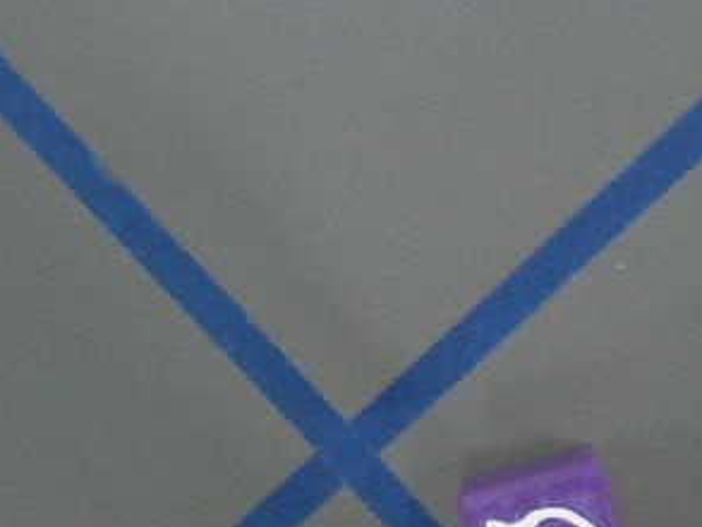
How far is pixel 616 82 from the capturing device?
24.1cm

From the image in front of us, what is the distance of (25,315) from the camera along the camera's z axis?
262 millimetres

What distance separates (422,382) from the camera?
0.247 m

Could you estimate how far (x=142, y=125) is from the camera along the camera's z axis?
25.8cm

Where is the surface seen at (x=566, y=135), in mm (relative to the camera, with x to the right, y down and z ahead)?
(47, -28, 243)

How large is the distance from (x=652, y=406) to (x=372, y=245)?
72mm

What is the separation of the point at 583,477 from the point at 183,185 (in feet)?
0.364

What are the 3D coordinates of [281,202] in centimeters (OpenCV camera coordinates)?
(-1.6, -1.4, 25.3)

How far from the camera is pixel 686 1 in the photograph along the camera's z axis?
0.239 m

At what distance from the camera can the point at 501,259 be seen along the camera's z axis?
0.245m

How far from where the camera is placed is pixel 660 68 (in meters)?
0.240

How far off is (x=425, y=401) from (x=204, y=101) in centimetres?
8.4

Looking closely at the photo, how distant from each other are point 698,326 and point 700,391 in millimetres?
14

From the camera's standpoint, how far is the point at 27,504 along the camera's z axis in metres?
0.262

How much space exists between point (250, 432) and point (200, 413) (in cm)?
1.2

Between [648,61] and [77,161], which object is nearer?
[648,61]

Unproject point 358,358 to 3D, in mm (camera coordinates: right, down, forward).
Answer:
(2, 21, 250)

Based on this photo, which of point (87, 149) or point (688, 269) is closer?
point (688, 269)

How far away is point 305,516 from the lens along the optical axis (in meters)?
0.251

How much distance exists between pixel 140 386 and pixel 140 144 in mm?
55
